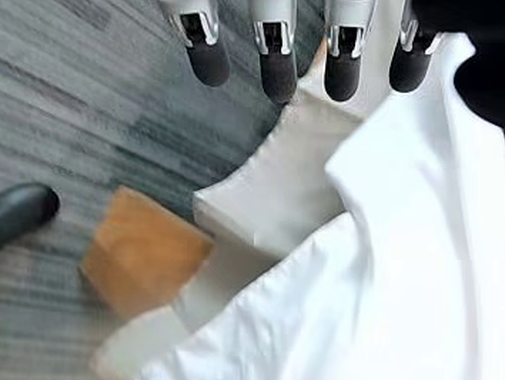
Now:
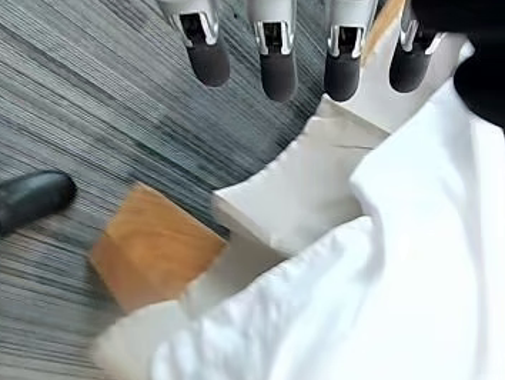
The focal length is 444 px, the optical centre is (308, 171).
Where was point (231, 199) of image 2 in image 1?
[211, 200]
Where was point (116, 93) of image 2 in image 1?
[87, 97]
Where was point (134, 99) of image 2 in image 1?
[107, 101]
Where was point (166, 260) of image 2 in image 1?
[155, 265]
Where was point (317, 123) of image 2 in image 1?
[292, 113]
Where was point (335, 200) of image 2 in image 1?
[317, 192]
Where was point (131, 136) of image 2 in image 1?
[108, 140]
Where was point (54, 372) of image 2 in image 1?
out of view
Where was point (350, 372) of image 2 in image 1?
[341, 375]
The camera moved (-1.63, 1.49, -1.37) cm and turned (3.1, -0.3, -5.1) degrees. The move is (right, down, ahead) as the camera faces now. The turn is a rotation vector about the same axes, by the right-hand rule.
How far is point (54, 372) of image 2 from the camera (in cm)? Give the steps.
Same point in image 1: out of view, so can't triangulate
Depth ≈ 65.6 cm
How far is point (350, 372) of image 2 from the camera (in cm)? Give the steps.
Same point in image 1: (341, 375)
Lens distortion: small
Without the rotation = (341, 375) rotated by (-3.1, 0.3, 5.1) degrees = (324, 407)
Shift in y = 407 − 372 = 35 px
Pixels from centre = 407 − 171 = 236 px
Depth = (focal length × move down − pixels from centre × move ahead) ÷ shift = (444 × 1.49 − 236 × (-1.37)) ÷ 35 = (661.56 − (-323.32)) ÷ 35 = 984.88 ÷ 35 = 28.1 cm
